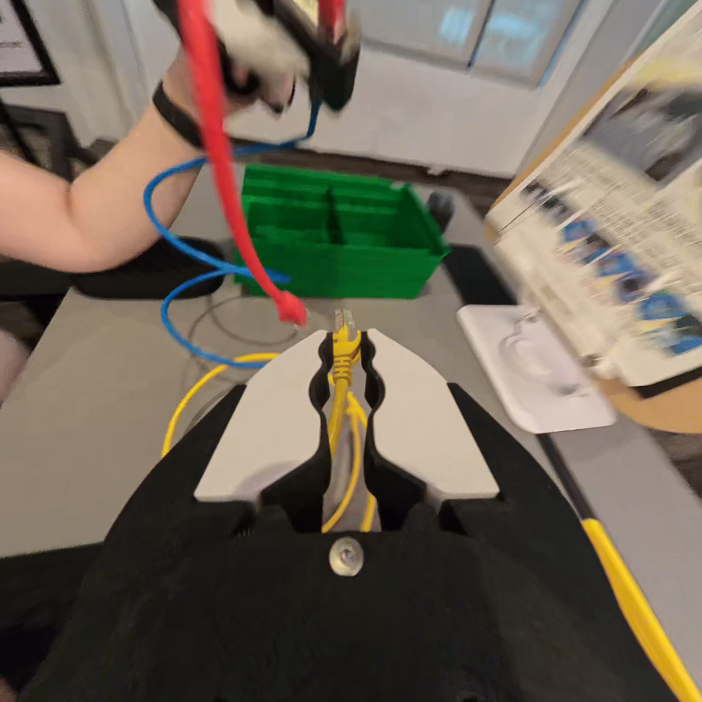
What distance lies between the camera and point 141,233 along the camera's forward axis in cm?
36.2

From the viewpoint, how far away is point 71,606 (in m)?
0.203

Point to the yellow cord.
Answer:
(343, 364)

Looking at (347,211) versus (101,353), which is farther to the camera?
(347,211)

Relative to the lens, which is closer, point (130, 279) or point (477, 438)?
point (477, 438)

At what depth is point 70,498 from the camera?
0.253m

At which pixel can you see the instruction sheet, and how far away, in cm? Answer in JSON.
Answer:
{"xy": [615, 243], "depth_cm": 28.4}

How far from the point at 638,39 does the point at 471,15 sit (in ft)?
3.848

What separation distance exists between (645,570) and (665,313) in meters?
0.263

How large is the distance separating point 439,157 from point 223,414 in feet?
11.331

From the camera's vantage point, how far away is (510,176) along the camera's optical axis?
3.127 metres

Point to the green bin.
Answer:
[338, 231]

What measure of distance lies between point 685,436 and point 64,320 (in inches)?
86.90

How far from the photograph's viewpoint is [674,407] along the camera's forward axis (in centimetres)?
23.2

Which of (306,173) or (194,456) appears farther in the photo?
(306,173)

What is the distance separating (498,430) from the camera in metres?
0.079

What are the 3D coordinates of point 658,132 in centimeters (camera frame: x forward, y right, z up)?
(27.3, 28.5, 20.2)

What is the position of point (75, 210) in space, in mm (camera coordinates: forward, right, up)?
(338, -315, 161)

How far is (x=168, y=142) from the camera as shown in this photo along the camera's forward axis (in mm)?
300
